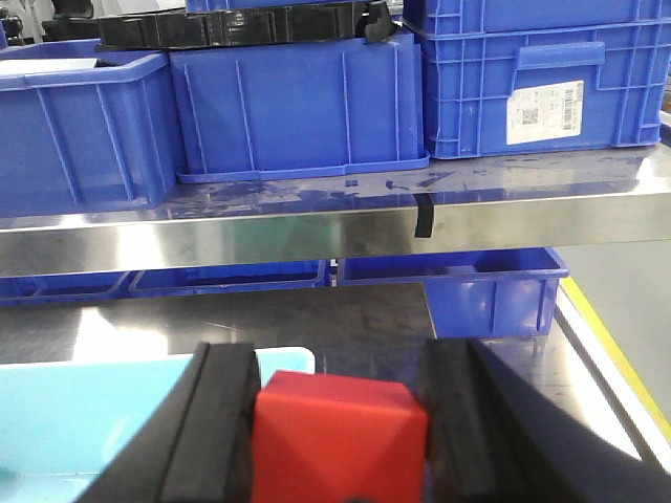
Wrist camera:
Is the spot at pixel (553, 334) less than 800 mm away from where the picture was taken?
no

Depth of the spot at pixel (640, 468) from the viewer (mm)? A rough figure will do. Just the number.
71

Say the depth of the spot at pixel (306, 41). Use mm. A rough figure will do. Just the number.
662

What is the depth value of the spot at pixel (158, 324) (mm)? A rough figure will do. Just the number.
581

The spot at pixel (158, 324) and the spot at pixel (553, 334): distance (mm)? A rough figure will do. Just the number.
920

Which one is more in the foreground, the spot at pixel (246, 480) or the spot at pixel (610, 425)?
spot at pixel (246, 480)

Find the distance between the spot at pixel (640, 468) and the spot at pixel (610, 425). Use mm. A rough figure will do. Just the number.
1032

How far is the spot at pixel (481, 241) to the spot at pixel (306, 41) (mm)? A rough figure will do. Just the number.
333

